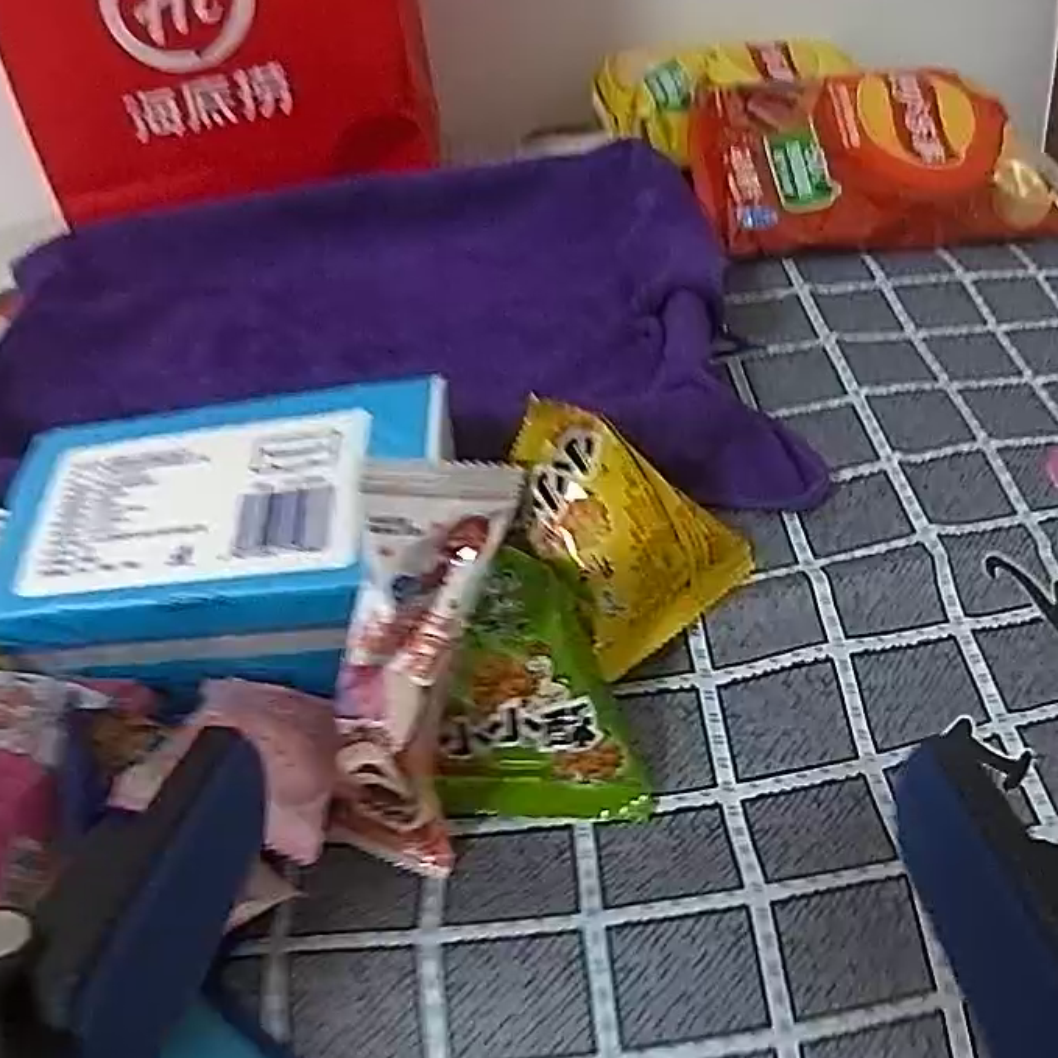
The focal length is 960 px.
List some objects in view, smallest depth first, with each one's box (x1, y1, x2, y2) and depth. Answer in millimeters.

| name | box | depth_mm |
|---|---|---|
| pink snack bag | [332, 460, 524, 877] | 222 |
| green snack bag | [438, 545, 653, 821] | 254 |
| pink snack bag | [111, 679, 337, 865] | 255 |
| yellow snack bag | [511, 397, 753, 679] | 294 |
| yellow snack bag | [592, 39, 857, 168] | 497 |

